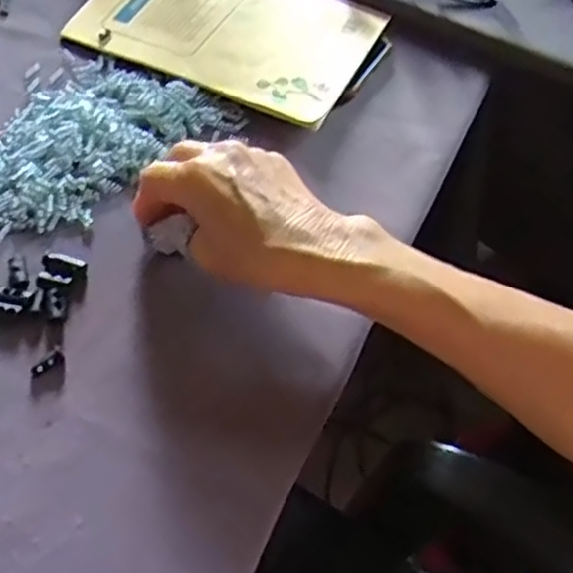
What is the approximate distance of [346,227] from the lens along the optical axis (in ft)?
1.137

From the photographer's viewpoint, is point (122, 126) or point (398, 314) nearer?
point (398, 314)

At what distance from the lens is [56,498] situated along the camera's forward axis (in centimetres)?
33.1

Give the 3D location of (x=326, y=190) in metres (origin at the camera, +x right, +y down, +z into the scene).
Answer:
(0.026, -0.061, 0.443)

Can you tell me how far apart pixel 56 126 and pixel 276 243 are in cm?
19.3

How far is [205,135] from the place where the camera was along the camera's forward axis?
45.8 centimetres

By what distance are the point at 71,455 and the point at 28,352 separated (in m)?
0.061

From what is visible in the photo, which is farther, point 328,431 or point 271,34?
point 328,431

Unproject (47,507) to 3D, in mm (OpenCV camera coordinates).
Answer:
(-108, 99, 329)

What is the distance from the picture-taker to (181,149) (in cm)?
37.6

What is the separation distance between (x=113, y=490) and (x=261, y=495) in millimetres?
68

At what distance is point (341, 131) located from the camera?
0.475 metres

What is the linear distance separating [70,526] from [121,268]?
140 mm

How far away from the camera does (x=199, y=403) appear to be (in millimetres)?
358

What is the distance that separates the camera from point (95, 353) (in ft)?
1.216

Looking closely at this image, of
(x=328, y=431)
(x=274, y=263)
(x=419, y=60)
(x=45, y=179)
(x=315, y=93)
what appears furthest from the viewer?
(x=328, y=431)

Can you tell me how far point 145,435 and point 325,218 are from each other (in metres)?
0.138

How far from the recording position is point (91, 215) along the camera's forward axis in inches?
16.37

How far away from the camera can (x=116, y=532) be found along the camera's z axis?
1.068 feet

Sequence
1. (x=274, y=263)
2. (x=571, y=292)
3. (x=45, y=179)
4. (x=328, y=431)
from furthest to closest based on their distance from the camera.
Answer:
(x=328, y=431), (x=571, y=292), (x=45, y=179), (x=274, y=263)

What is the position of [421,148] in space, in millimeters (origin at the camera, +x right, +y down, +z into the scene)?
(93, -95, 476)

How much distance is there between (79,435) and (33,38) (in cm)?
30.6
